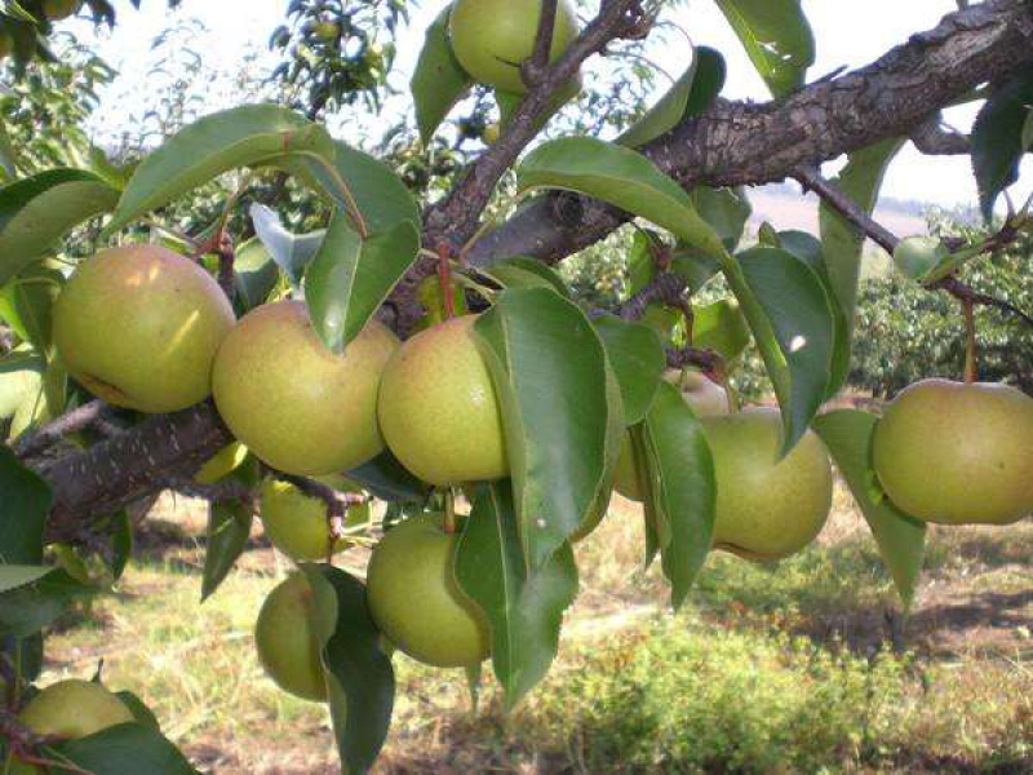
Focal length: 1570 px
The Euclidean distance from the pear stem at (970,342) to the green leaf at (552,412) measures twenty-seven centimetres.
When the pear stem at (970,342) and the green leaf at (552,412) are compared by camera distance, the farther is the pear stem.
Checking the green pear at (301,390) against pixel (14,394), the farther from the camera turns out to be pixel (14,394).
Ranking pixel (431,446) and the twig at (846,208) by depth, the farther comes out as the twig at (846,208).
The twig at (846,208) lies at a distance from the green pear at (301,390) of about twenty-six centimetres.
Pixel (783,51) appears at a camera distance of seventy-six centimetres.
